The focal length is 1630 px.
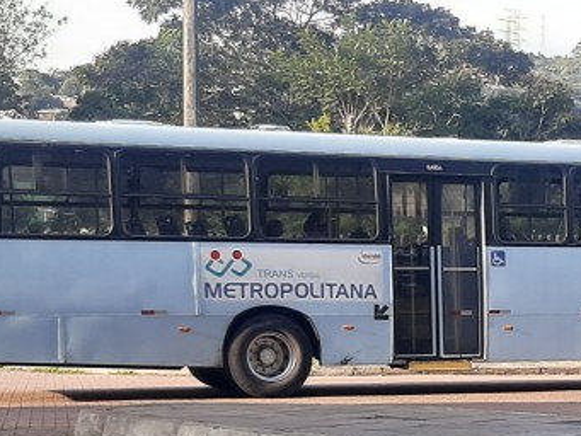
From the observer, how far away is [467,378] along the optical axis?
23.9m

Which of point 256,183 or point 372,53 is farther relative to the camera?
point 372,53

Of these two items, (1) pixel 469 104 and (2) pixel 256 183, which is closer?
(2) pixel 256 183

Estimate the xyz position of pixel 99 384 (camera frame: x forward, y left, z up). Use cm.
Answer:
(2215, 257, -224)

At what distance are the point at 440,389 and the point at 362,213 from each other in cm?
317

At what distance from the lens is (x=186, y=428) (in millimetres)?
13014

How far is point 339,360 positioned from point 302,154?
8.32 feet

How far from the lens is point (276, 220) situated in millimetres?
19630

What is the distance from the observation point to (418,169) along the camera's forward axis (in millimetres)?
20242

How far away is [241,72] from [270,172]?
1983 inches

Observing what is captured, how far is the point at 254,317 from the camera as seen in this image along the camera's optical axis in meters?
19.6

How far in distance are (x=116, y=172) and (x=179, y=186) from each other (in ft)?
2.51

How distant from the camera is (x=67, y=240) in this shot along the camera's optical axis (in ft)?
61.7

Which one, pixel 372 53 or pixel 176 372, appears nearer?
pixel 176 372

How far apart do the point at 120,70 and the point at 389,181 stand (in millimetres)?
53169

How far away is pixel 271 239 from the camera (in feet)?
64.2

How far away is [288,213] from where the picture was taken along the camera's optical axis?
19734 millimetres

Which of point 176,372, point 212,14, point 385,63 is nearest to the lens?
point 176,372

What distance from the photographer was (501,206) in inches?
807

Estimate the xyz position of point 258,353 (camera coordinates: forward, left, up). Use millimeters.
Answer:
(19486, 386, -1615)

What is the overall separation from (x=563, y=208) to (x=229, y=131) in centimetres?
447

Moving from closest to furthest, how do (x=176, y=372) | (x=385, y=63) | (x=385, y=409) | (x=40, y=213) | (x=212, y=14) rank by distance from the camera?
(x=385, y=409) → (x=40, y=213) → (x=176, y=372) → (x=385, y=63) → (x=212, y=14)

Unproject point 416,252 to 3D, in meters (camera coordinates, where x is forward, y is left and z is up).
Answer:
(20.10, -1.55, -0.43)
